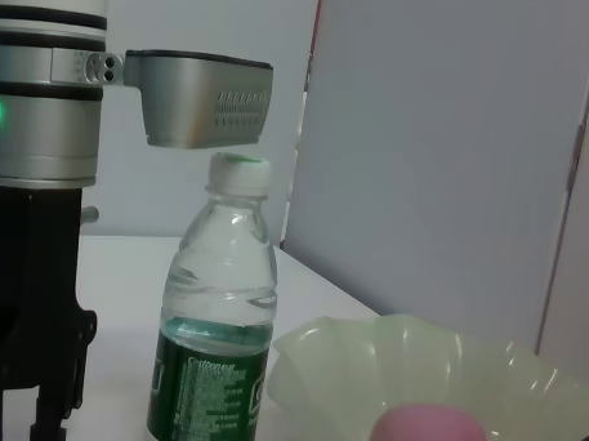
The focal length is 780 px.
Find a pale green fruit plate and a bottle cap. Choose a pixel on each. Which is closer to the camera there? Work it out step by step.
Pale green fruit plate: pixel (340, 373), depth ≈ 51.6 cm
Bottle cap: pixel (237, 176), depth ≈ 39.4 cm
Comparison: 39.4 < 51.6
Closer: bottle cap
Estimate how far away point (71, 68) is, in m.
0.338
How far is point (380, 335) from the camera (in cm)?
54.7
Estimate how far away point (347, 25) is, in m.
0.852
